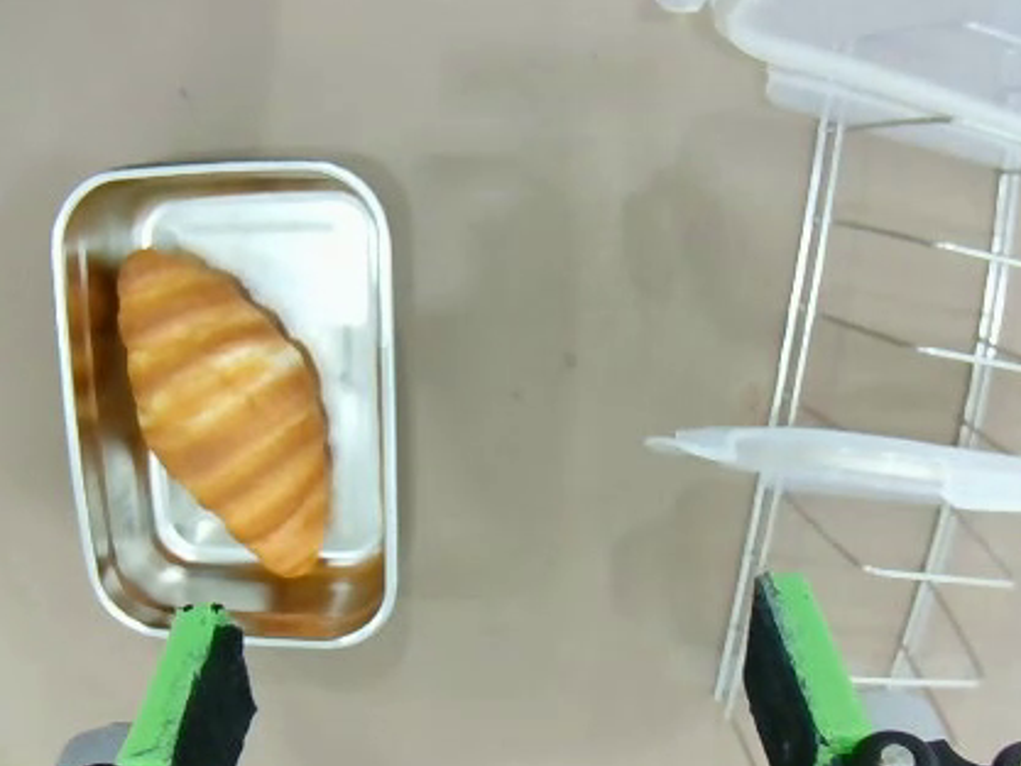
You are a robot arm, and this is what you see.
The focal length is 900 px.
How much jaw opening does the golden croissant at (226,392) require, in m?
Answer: approximately 0.069 meters
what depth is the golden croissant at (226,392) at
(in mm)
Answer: approximately 327 millimeters
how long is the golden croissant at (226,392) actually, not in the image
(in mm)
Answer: approximately 124 millimeters
